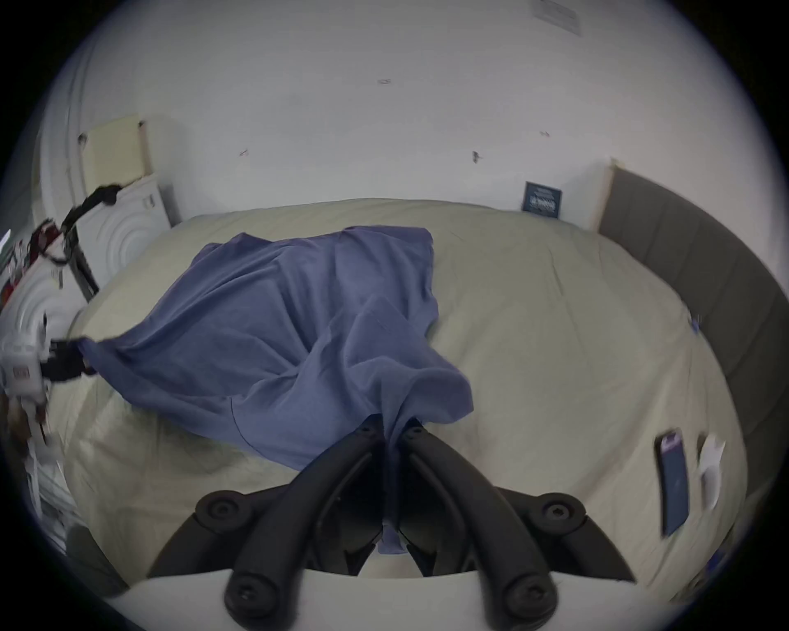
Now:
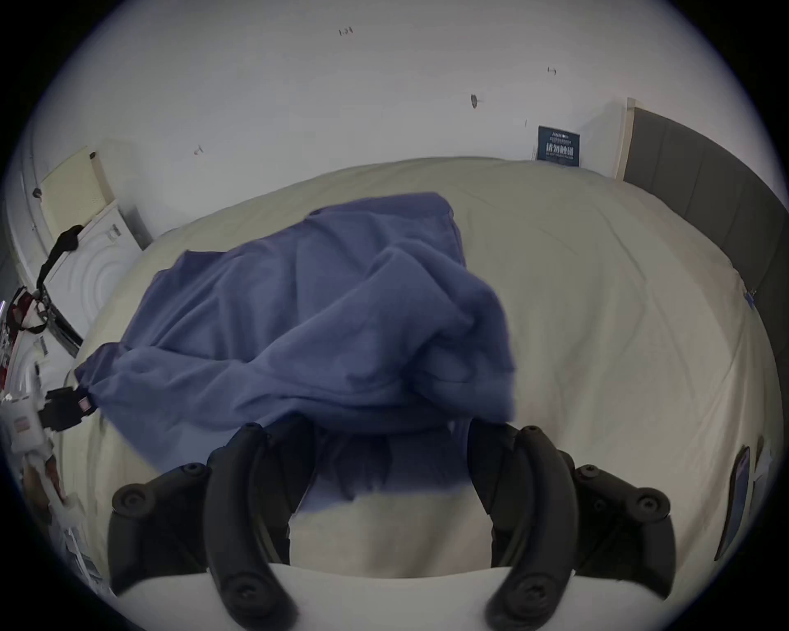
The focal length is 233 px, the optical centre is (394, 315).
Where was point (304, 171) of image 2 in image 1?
[332, 192]
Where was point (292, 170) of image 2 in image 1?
[322, 189]
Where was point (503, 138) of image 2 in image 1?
[495, 190]
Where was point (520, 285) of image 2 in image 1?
[464, 285]
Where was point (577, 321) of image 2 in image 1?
[494, 306]
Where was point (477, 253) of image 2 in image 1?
[443, 267]
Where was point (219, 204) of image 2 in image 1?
[253, 203]
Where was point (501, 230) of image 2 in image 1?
[464, 256]
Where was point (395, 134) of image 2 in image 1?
[409, 177]
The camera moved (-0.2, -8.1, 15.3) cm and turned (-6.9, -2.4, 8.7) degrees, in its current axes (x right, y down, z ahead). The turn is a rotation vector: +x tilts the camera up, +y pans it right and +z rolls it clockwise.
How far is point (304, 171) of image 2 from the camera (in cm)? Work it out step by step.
Match in image 1: (332, 192)
Lens distortion: too large to triangulate
Estimated depth ≈ 65.1 cm
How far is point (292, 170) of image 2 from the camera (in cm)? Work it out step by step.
Match in image 1: (322, 189)
Lens distortion: too large to triangulate
Estimated depth ≈ 64.4 cm
